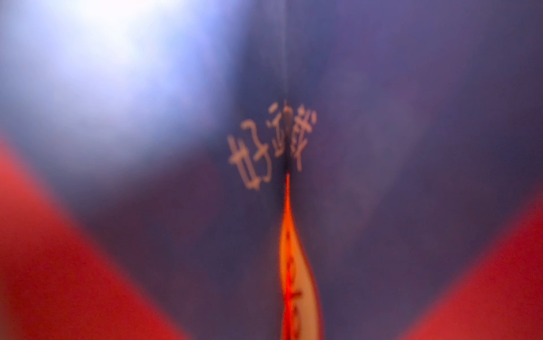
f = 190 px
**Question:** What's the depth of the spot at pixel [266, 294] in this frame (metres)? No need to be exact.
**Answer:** 0.07 m

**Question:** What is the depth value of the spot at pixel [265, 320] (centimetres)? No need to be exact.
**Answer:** 6 cm

